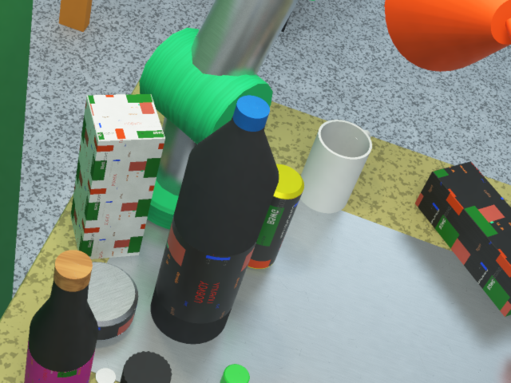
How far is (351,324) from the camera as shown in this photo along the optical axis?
3.407ft

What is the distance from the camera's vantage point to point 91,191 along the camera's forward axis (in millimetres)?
926

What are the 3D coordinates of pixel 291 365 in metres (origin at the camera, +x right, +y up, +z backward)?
(0.039, -0.193, -0.978)

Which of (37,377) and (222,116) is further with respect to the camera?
(222,116)

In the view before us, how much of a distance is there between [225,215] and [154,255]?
247 millimetres

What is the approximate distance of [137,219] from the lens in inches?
38.71

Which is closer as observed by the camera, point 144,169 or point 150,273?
point 144,169

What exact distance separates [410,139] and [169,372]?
1.83 meters

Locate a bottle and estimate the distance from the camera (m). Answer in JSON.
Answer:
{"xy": [215, 226], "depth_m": 0.827}

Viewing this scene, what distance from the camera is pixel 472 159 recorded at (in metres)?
2.63

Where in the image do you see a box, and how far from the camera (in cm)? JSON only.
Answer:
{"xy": [116, 174], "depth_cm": 91.7}

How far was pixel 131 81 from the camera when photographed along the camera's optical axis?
2.50 m

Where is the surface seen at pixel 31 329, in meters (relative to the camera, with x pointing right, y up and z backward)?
(-0.195, -0.121, -0.771)

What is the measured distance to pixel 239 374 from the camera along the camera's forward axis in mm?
929

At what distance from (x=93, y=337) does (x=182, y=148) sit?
0.985 ft

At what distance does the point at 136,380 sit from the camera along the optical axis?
2.913ft

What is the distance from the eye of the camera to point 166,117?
1.00 m

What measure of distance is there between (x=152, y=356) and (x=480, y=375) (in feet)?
1.28

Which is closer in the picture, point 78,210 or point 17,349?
point 17,349
